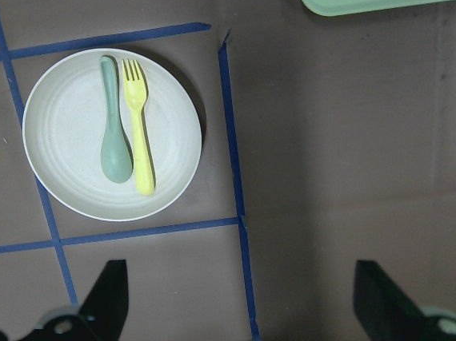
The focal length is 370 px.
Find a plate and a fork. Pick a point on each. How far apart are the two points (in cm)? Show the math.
Plate: pixel (64, 121), depth ≈ 43.7 cm
Fork: pixel (134, 85), depth ≈ 41.1 cm
Offset across the image ≈ 9.5 cm
Depth offset = 43.7 - 41.1 = 2.6 cm
Distance = sqrt(offset across the image^2 + depth offset^2) = sqrt(9.5^2 + 2.6^2) = 9.8 cm
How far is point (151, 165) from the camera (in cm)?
44.9
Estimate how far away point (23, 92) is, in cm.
43.0
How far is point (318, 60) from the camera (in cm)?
41.8
